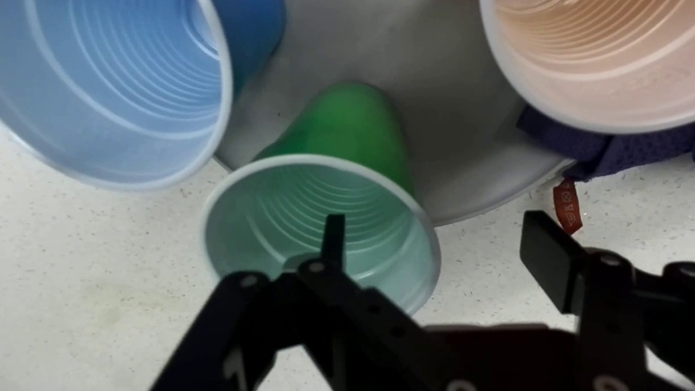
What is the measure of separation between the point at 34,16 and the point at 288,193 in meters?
0.119

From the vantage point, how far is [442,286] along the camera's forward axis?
1.059 ft

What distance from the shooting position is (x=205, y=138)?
15.7cm

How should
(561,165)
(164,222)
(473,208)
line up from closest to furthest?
1. (561,165)
2. (473,208)
3. (164,222)

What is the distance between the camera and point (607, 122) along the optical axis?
116 millimetres

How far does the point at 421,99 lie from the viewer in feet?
0.790

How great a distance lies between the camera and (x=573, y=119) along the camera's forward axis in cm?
11.6

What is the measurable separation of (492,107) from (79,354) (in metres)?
0.449

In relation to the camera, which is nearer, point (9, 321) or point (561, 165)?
point (561, 165)

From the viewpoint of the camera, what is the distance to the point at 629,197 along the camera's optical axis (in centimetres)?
26.4

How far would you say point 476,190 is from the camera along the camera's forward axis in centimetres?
26.3

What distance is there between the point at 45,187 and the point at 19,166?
0.022m

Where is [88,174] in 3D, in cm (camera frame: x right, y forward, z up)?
(-9.3, 15.3, 0.8)

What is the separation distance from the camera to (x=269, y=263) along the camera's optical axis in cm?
18.7

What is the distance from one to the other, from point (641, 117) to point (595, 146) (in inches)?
4.59

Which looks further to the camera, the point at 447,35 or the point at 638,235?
the point at 638,235

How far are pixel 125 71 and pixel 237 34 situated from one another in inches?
3.30

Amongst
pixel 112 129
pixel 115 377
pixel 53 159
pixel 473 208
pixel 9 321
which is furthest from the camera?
pixel 115 377

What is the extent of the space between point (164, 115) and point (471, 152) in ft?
0.564

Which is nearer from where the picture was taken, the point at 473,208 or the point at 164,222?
the point at 473,208

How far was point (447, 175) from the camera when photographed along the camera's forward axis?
26.4 cm

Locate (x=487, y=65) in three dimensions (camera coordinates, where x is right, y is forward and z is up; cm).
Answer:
(7.7, 22.6, 7.2)

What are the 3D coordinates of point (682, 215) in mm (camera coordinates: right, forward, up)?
(218, 266, -13)
